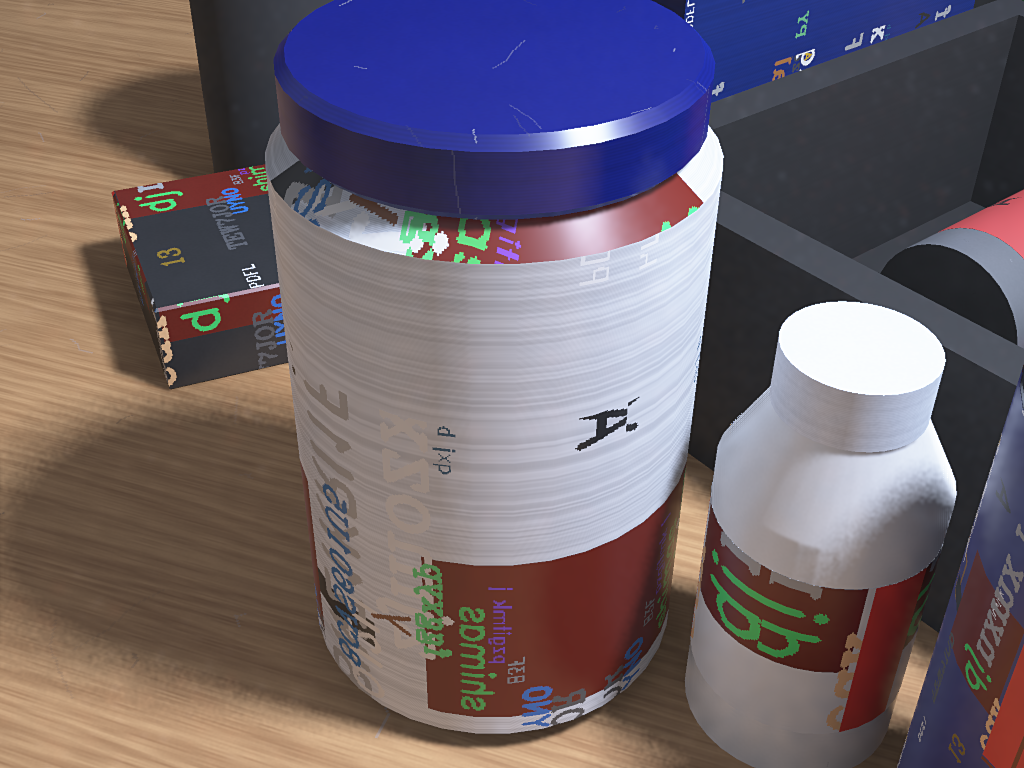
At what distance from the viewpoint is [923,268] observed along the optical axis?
36.2 cm

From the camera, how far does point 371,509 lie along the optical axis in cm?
24.2

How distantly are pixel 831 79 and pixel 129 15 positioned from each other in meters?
0.387

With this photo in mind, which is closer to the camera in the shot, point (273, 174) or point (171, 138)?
point (273, 174)

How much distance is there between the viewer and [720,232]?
314 millimetres

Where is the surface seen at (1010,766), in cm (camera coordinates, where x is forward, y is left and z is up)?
(20.0, -7.9, -6.1)

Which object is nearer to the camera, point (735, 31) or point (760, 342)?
point (760, 342)

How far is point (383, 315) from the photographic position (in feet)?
0.696

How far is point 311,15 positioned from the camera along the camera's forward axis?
233 millimetres

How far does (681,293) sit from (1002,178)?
11.22 inches

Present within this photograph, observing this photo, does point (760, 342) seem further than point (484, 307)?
Yes

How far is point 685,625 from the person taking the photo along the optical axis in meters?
0.306

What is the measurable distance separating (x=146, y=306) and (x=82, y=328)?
0.031 meters

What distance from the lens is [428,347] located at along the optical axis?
21.3 centimetres

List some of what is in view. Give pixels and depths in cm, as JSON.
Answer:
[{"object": "bottle", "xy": [821, 542], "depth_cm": 23.2}]

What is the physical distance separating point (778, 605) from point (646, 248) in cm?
8.0

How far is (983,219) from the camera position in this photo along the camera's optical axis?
0.368m

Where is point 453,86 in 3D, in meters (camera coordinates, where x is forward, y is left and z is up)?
(0.208, 0.010, 0.049)
